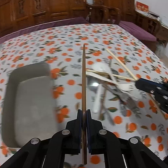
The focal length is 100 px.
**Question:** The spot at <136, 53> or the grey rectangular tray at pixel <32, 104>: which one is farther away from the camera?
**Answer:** spot at <136, 53>

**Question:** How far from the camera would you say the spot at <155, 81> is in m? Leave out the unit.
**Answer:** 0.305

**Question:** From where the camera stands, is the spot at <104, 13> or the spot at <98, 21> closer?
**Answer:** spot at <104, 13>

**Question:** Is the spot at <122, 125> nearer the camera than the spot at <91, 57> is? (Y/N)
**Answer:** Y.

